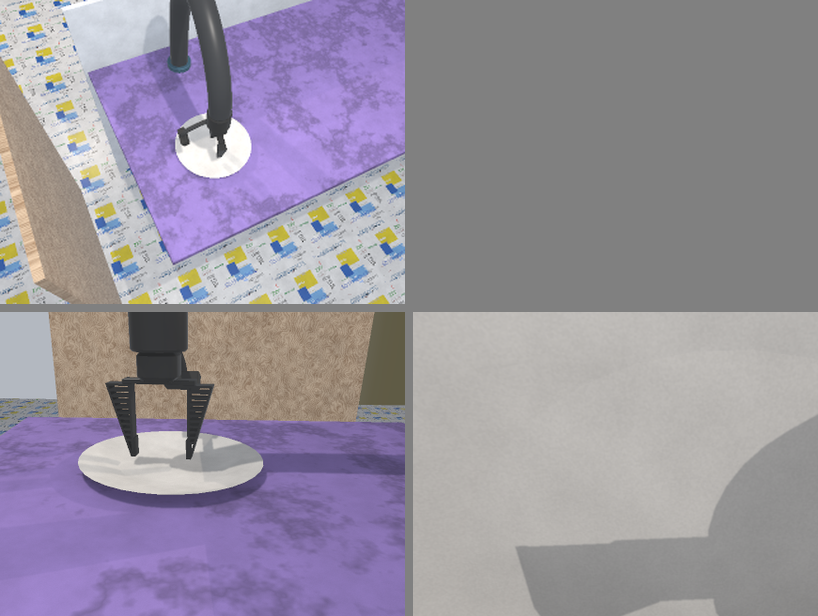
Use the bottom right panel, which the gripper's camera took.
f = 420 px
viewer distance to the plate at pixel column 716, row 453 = 9.6 cm
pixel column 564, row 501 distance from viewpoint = 10.9 cm
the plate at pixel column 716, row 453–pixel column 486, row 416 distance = 5.0 cm
